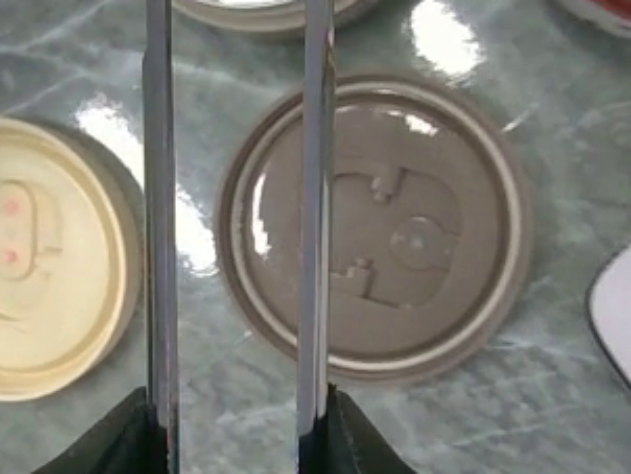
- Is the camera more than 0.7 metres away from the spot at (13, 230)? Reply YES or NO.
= NO.
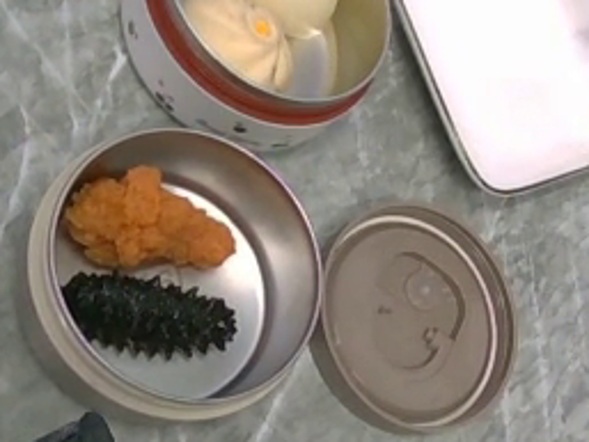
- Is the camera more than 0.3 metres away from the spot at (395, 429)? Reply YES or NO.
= YES.
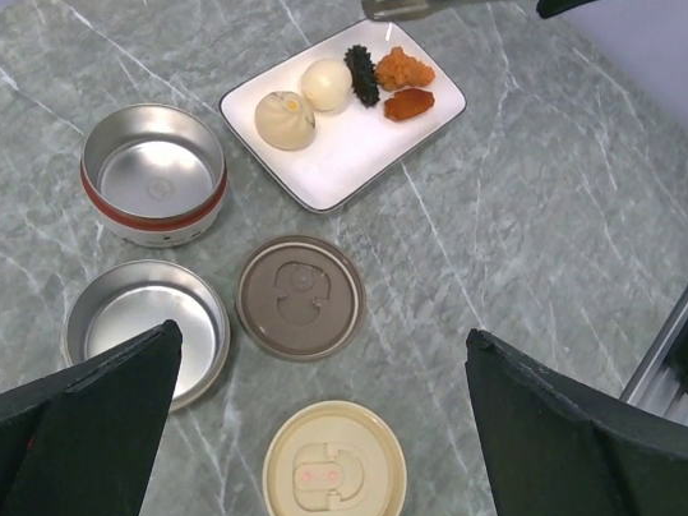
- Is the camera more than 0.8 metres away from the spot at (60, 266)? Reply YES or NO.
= NO.
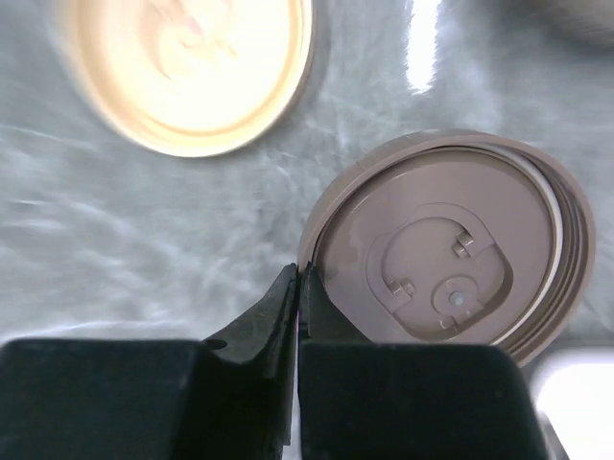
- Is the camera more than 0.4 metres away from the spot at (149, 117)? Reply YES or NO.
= NO.
